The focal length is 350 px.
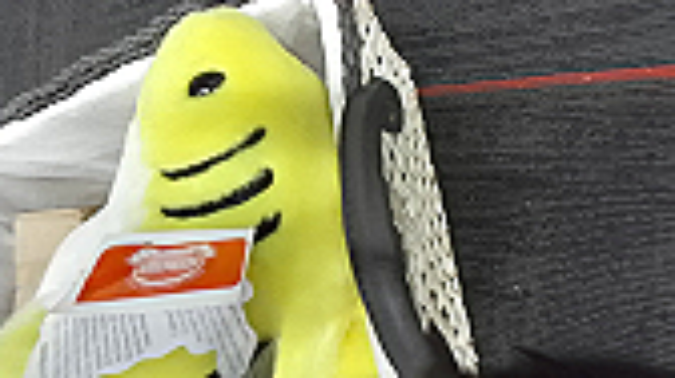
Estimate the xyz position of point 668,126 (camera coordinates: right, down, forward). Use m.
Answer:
(0.231, -0.044, 0.235)

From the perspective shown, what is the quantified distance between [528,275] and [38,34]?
75.9cm

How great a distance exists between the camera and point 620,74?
24.7 cm

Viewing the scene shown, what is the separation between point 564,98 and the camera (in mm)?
261

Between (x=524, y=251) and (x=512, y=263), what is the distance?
1.3 cm

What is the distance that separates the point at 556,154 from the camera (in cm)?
26.3

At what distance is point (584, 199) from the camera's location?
0.255 metres

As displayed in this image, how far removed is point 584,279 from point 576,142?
0.329 ft

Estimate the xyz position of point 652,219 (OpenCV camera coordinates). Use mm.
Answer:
(223, 18, 238)

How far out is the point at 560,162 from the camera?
0.262 metres

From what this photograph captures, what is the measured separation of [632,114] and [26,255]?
1.568ft

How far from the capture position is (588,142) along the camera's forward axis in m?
0.254

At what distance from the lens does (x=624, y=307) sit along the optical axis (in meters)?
0.244

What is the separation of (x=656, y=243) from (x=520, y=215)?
0.084m

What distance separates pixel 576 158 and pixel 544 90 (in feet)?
0.187

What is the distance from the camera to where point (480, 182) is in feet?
0.936

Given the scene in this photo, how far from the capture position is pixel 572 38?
0.260 metres

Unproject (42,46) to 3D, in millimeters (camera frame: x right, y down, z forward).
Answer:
(-457, -233, 556)
